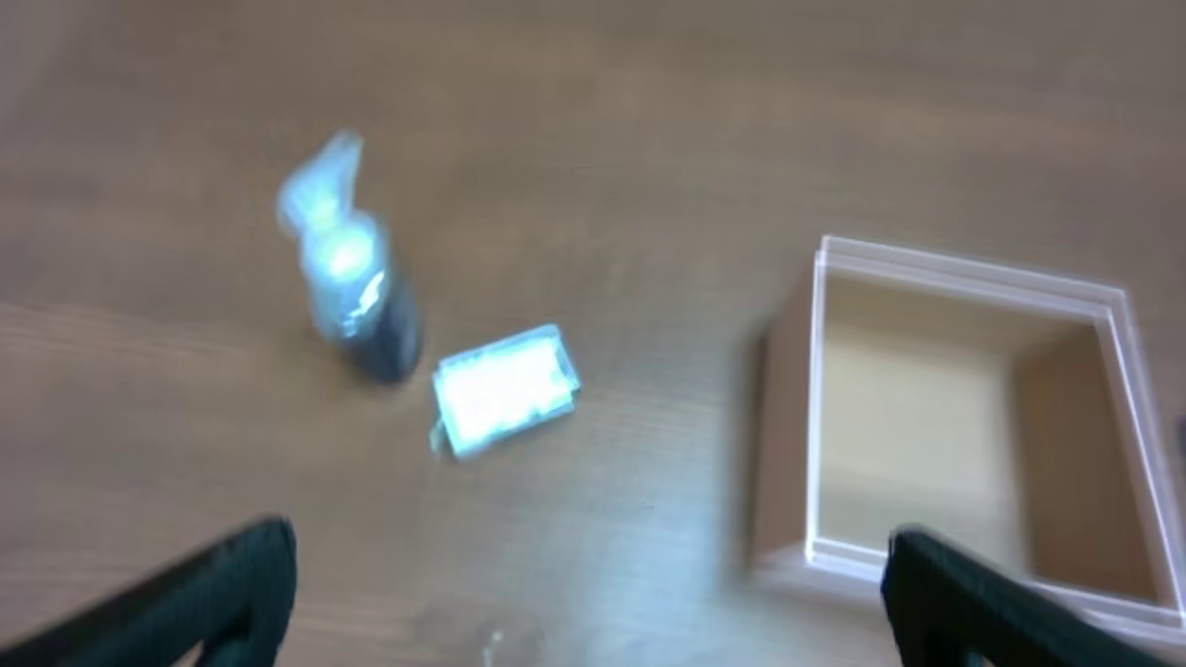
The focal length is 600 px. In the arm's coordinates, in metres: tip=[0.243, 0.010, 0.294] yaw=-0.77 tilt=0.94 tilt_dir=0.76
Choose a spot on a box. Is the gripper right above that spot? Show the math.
Box: at (960, 419)
Where the gripper would land: (560, 620)
Error right in the image ≈ 0.290 m
Error up in the image ≈ 0.136 m
Image right, in the arm's axes = (cos(yaw), sin(yaw)) = (cos(-0.77), sin(-0.77)) = (0.718, -0.696)
Image up, in the arm's axes = (-sin(yaw), cos(yaw)) = (0.696, 0.718)
Move = error right × image right + error up × image up = 0.290 × (0.718, -0.696) + 0.136 × (0.696, 0.718) = (0.303, -0.104) m
Goal = tip + move = (0.243, 0.010) + (0.303, -0.104) = (0.546, -0.094) m
Distance to move = √(0.303² + (-0.104)²) = 0.320 m
Lined up (within 0.02 m)? 0.320 ≥ 0.02, so no
